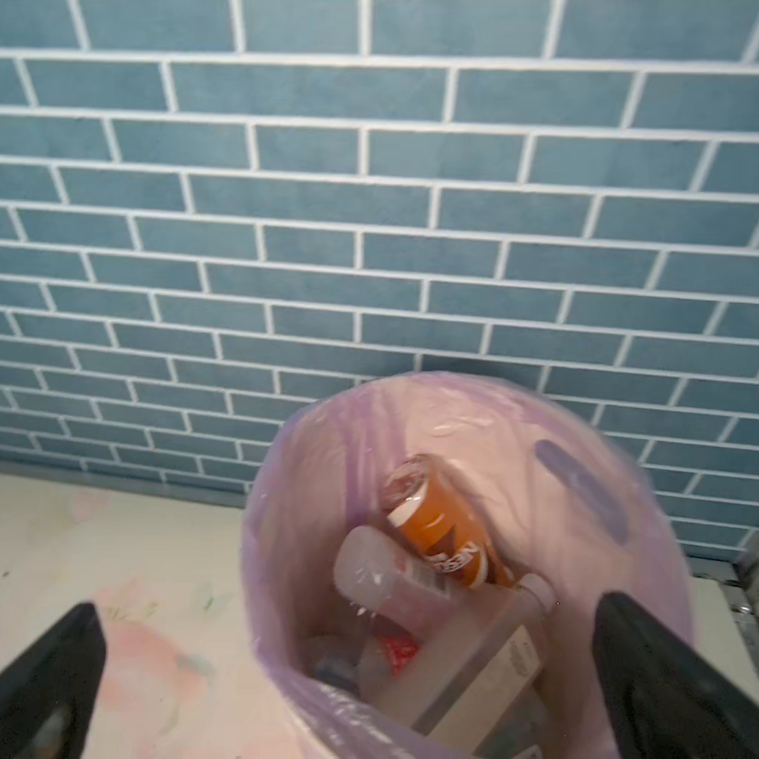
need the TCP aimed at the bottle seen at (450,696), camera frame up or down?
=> down
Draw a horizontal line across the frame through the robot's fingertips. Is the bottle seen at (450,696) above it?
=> no
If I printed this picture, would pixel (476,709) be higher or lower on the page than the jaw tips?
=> lower
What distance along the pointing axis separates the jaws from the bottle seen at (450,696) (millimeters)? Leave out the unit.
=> 144
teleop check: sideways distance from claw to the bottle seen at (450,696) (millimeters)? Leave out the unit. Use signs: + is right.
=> +78
